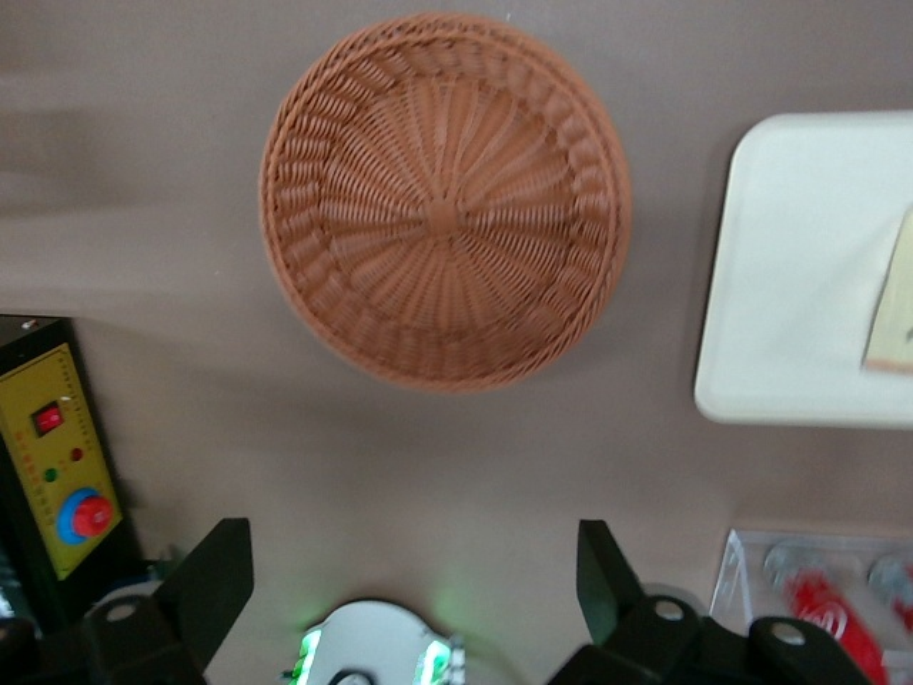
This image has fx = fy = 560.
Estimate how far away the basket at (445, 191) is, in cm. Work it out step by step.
Physical size ≈ 28.5 cm
Edge pixels: (261, 202), (629, 202)
Size in pixels = 629 − 261 = 368 px
Distance from the camera = focal length × physical size / size in pixels = 560 × 28.5 / 368 = 43.4 cm
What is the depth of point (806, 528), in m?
0.578
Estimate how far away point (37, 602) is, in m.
0.556
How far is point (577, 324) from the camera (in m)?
0.455
